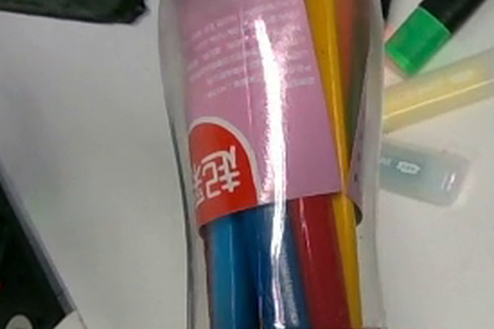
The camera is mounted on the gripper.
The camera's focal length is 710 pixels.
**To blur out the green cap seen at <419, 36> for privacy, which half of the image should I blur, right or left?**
right

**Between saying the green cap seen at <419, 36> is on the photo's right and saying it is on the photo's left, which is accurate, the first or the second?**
the first

